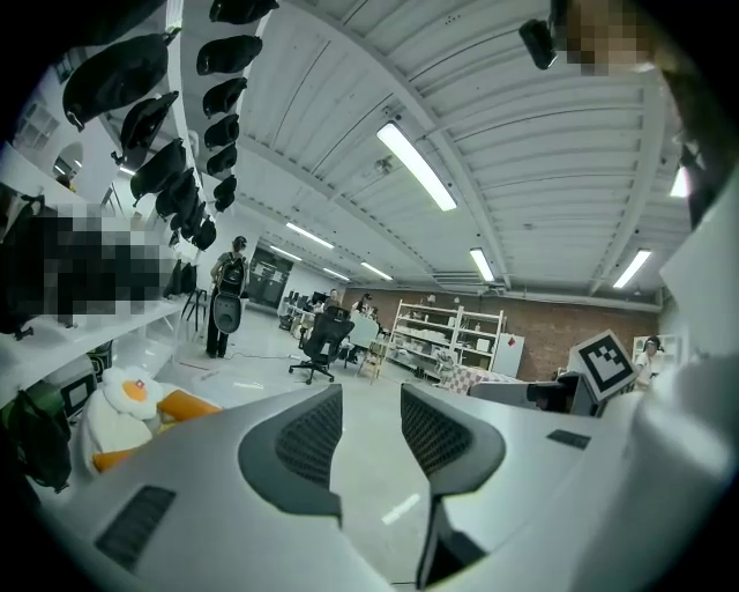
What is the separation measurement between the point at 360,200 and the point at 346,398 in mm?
3023

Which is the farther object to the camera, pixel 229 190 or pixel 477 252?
pixel 477 252

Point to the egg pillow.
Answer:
(120, 399)

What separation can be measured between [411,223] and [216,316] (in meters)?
3.239

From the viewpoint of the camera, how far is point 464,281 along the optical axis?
162.74 inches

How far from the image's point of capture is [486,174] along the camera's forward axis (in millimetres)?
1550

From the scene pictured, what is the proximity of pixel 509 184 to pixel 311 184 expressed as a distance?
2.727m

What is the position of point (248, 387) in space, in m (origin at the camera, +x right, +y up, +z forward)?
(-1.236, -0.893, 1.430)

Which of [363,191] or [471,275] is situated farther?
[471,275]

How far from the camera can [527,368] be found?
9.554 ft

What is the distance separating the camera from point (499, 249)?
99.14 inches

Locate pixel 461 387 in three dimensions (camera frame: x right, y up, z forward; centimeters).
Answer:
(99.2, -99.7, 171.4)

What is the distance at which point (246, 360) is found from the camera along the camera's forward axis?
1994 mm

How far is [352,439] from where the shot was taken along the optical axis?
4.086 ft

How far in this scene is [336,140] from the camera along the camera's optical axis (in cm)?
168.1

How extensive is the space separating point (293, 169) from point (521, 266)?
448.2 cm

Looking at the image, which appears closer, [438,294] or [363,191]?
[363,191]

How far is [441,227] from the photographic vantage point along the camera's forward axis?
9.215 ft
